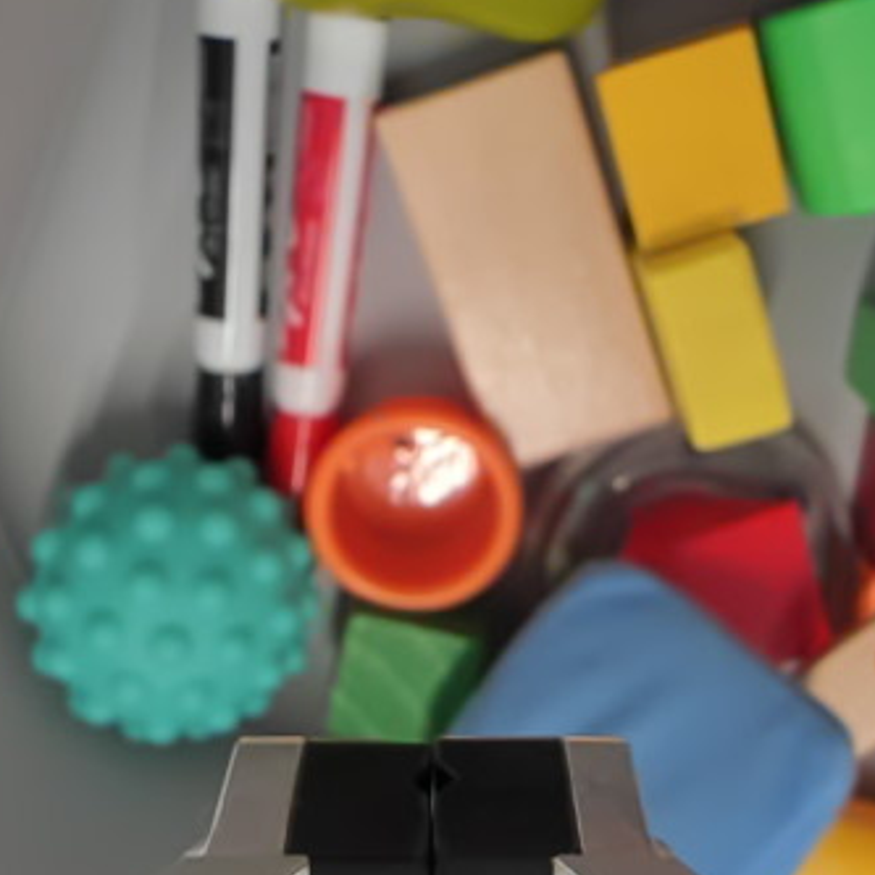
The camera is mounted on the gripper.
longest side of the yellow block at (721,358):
1.8 inches
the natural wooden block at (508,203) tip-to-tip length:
3.5 inches
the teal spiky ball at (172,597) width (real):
2.4 inches
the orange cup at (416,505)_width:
2.0 inches
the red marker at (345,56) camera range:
11.7 inches
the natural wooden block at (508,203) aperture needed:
1.7 inches
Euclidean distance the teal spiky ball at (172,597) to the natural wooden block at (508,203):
4.5 inches
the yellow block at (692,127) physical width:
1.3 inches
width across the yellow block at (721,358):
0.9 inches
